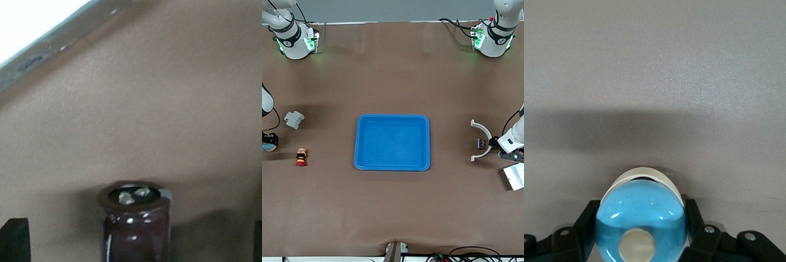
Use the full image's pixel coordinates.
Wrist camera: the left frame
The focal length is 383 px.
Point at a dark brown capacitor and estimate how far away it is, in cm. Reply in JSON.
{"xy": [135, 260], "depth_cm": 14.6}
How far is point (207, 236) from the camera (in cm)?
16.8
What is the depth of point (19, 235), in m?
0.141
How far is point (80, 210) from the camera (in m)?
0.170
